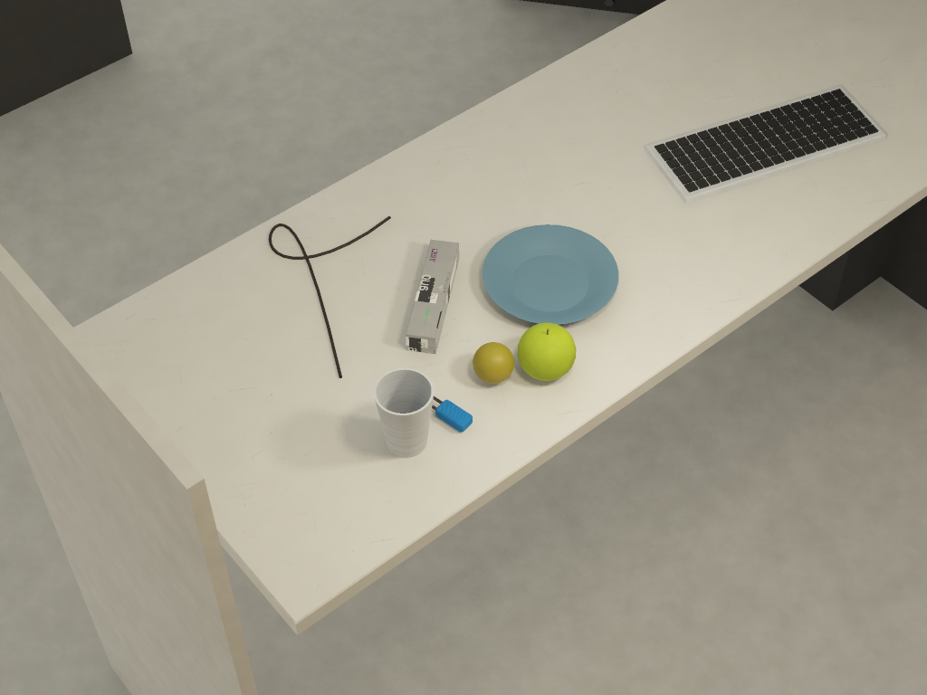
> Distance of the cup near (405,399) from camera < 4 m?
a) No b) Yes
b
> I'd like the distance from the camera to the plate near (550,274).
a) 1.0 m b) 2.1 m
b
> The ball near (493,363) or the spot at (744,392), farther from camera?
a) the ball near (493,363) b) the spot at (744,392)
b
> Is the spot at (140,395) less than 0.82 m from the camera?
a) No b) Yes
a
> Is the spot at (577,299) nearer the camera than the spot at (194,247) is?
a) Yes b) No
a
